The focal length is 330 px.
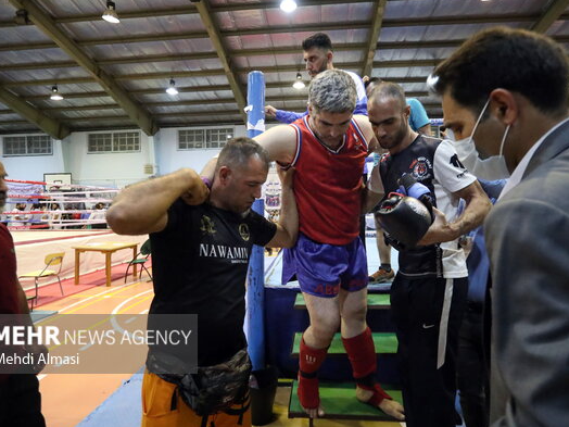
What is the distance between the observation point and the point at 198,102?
14.6m

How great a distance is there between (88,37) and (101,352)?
36.6ft

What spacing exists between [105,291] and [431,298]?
622 centimetres

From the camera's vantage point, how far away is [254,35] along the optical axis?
10.6m

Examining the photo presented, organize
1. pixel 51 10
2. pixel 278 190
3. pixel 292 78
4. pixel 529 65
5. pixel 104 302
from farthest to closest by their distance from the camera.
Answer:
1. pixel 292 78
2. pixel 51 10
3. pixel 278 190
4. pixel 104 302
5. pixel 529 65

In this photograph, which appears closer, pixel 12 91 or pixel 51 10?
pixel 51 10

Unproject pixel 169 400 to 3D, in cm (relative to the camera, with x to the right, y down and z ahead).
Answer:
(-49, 80, 143)

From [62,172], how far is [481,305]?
19.6 meters

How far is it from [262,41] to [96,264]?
8.43 m

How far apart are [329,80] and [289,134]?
0.38 metres

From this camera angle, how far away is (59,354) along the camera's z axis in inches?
156

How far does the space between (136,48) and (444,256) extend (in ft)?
41.8

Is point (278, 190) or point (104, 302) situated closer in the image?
point (104, 302)

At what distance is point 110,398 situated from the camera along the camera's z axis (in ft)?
9.32

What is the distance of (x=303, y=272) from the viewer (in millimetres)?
2067

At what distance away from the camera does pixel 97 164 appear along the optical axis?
16.9 metres

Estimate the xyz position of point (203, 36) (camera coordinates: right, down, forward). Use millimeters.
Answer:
(-2581, -5677, 10624)

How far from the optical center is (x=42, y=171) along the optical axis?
17323mm

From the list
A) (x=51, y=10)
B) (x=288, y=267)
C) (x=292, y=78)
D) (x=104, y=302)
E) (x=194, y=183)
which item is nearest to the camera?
(x=194, y=183)

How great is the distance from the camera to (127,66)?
40.8ft

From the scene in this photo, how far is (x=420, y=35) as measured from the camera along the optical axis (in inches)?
407

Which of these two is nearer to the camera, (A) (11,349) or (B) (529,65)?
(B) (529,65)

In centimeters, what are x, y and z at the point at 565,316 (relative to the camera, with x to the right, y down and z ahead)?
(45, 16, 51)
